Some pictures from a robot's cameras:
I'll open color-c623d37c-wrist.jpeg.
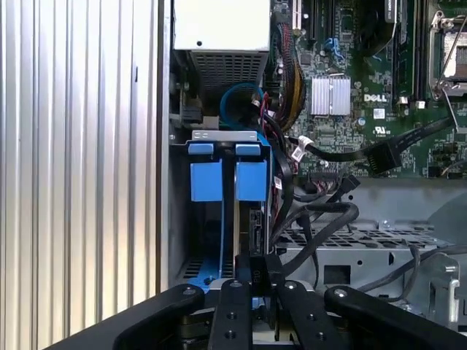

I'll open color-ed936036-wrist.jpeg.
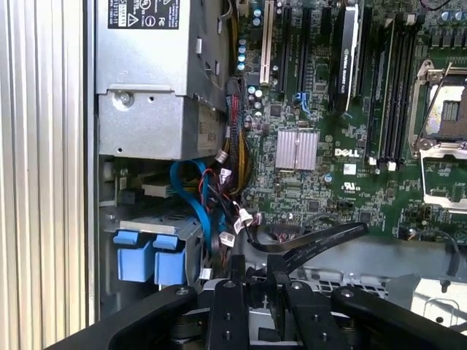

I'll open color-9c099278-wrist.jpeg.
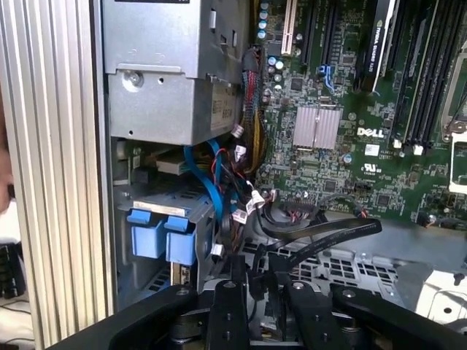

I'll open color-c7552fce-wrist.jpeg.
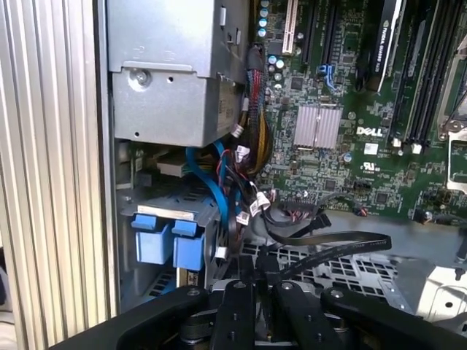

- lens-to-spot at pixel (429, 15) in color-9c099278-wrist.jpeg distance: 24.7 centimeters
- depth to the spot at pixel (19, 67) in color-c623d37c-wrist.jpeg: 34.7 centimeters
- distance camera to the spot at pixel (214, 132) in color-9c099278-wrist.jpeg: 23.7 centimeters
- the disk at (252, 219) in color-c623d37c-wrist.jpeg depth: 20.1 centimeters
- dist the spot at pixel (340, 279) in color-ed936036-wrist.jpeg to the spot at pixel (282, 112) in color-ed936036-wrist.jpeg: 21.1 centimeters
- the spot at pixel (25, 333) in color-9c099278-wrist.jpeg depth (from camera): 69.0 centimeters
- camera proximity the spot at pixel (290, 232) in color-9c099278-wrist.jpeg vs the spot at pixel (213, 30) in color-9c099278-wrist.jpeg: The spot at pixel (213, 30) in color-9c099278-wrist.jpeg
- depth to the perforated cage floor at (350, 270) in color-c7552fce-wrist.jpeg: 32.5 centimeters
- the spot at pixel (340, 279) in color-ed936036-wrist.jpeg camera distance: 34.6 centimeters
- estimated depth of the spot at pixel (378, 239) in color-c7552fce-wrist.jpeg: 19.1 centimeters
